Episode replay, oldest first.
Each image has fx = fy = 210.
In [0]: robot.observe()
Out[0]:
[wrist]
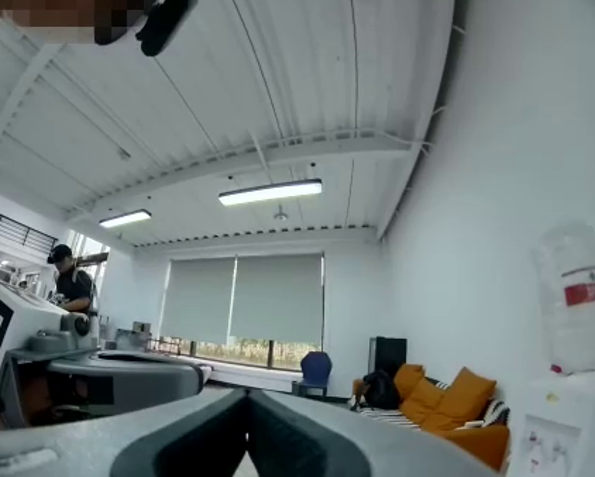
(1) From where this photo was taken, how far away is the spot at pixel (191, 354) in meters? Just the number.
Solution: 3.50
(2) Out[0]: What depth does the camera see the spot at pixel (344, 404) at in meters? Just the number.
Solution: 2.72
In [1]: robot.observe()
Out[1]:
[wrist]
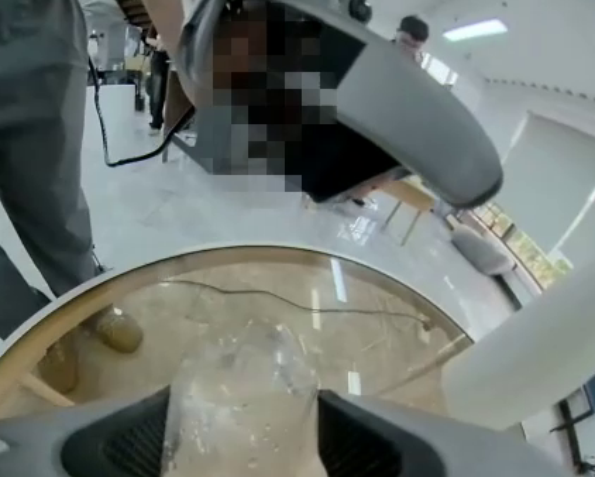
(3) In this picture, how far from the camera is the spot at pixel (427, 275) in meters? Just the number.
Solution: 1.70
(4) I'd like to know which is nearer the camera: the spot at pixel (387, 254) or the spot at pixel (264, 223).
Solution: spot at pixel (264, 223)
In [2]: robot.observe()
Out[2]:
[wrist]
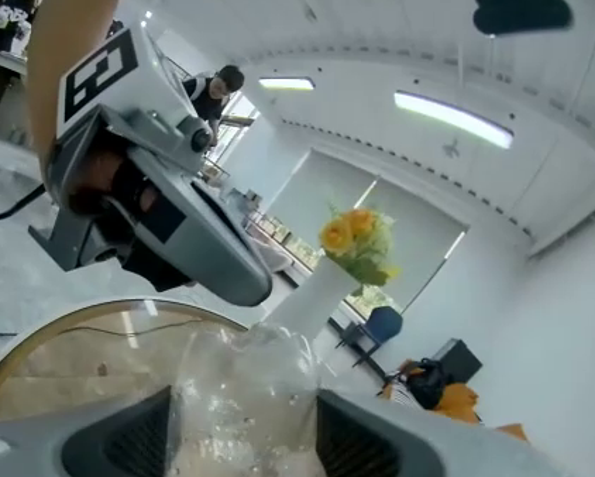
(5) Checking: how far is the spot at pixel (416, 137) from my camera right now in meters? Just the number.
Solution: 3.01
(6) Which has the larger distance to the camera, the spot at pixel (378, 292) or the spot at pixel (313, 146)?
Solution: spot at pixel (313, 146)
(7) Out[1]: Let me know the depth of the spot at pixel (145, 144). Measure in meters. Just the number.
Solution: 1.64
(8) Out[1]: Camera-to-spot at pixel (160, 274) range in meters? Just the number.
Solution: 0.17
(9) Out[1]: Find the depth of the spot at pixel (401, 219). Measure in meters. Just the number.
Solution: 2.46
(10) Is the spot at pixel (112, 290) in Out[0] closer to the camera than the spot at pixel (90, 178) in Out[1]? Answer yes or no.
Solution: No
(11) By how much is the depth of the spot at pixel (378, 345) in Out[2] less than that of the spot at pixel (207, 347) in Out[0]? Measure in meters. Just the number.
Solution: 1.15
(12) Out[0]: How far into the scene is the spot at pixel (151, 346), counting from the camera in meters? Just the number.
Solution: 3.31
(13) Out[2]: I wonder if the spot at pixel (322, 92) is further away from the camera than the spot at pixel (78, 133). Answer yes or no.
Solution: Yes
